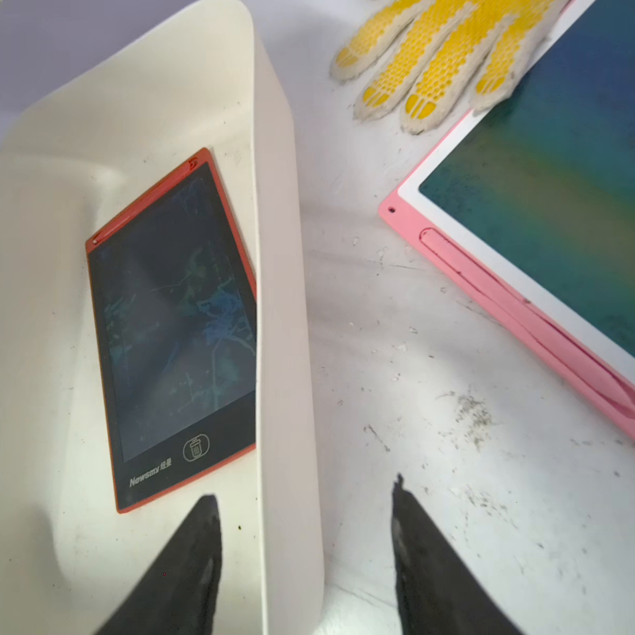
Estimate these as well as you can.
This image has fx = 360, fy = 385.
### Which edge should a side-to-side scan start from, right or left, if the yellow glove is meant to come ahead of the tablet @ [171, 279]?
Right

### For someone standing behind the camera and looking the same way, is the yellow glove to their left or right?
Right

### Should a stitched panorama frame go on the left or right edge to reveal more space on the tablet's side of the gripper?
Left

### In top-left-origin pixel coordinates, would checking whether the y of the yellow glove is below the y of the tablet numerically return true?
Yes

